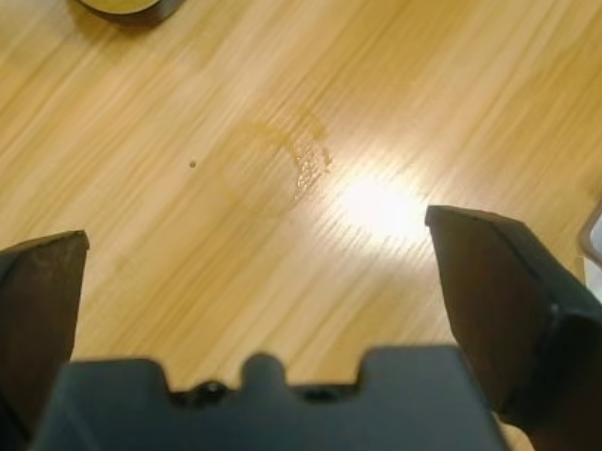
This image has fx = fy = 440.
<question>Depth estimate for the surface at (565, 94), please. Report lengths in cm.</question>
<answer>The surface at (565, 94) sits about 31.5 centimetres away.</answer>
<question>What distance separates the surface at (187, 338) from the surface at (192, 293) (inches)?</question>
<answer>1.0 inches or so.</answer>
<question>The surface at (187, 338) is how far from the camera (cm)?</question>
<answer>Approximately 24.7 centimetres.</answer>
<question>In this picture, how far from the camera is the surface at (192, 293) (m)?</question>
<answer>0.252 metres or so.</answer>
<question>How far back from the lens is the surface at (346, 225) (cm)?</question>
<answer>Its depth is about 27.5 centimetres.</answer>
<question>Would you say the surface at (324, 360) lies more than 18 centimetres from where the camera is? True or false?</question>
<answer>true</answer>
